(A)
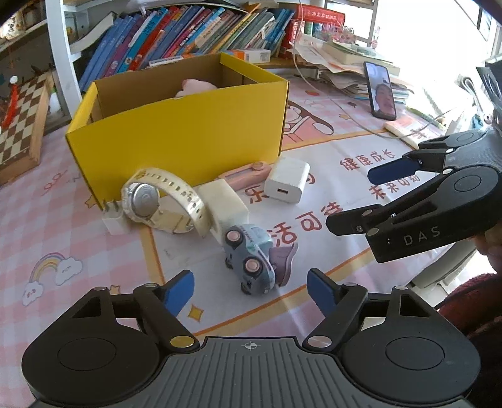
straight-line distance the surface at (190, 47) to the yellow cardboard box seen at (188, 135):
18.7 inches
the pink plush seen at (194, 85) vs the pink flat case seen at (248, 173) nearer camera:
The pink flat case
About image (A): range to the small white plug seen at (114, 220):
8.2 inches
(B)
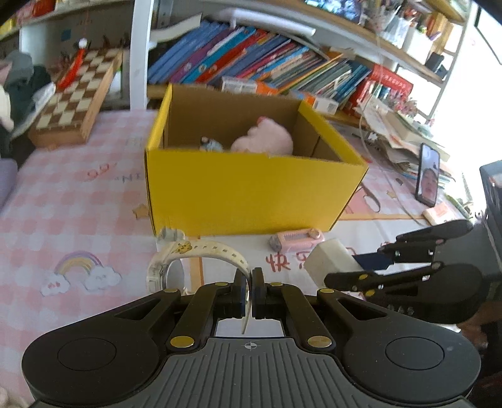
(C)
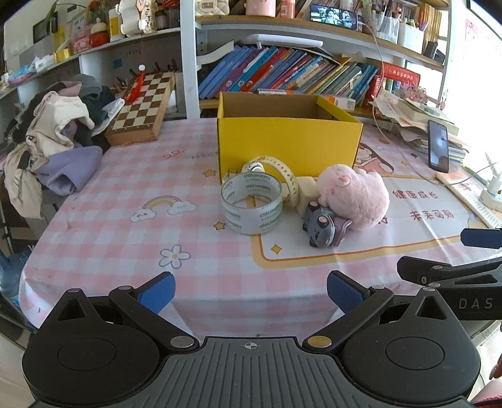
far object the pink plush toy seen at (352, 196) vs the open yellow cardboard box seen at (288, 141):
The open yellow cardboard box
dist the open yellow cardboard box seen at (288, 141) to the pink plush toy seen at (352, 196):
5.5 inches
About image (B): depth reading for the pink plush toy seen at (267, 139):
13.5 inches
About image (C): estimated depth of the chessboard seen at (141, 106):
21.0 inches
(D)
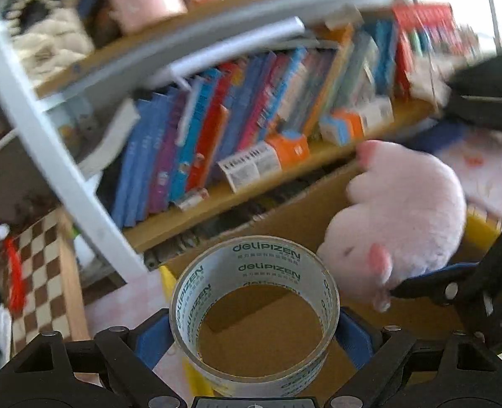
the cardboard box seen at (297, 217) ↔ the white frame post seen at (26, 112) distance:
14.2 inches
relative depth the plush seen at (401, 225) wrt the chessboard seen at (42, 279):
-8.8 inches
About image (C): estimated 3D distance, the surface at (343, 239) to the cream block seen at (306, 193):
3.1 inches
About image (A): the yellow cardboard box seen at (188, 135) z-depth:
8.7 inches
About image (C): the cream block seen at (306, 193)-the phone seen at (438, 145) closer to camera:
The cream block
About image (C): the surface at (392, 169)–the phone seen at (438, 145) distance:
9.1 inches
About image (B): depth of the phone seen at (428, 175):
18.5 inches
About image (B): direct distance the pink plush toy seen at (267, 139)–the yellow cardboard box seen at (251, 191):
5.7 inches
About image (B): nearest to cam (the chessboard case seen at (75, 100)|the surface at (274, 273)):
The surface at (274, 273)
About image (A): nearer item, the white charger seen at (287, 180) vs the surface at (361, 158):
The white charger seen at (287, 180)
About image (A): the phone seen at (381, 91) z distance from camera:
17.8 inches
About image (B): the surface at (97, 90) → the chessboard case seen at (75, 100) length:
2.0 inches
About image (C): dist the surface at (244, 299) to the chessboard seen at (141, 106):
22.3 inches
